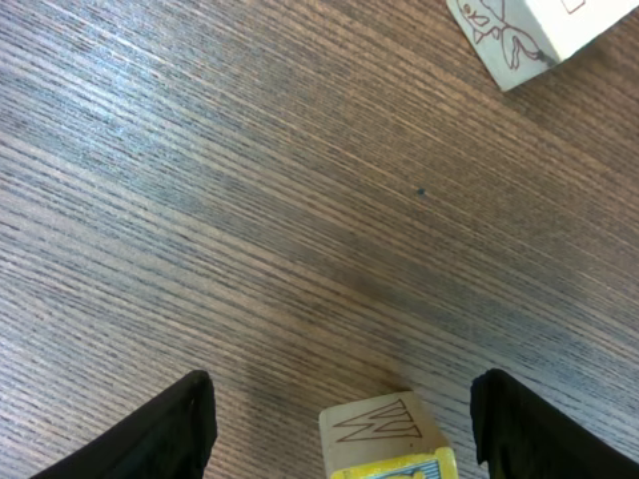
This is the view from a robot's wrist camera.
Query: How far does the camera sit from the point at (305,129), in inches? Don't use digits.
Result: Five inches
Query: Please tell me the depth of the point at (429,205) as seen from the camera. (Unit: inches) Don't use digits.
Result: Five inches
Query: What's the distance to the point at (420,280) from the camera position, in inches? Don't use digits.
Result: Five inches
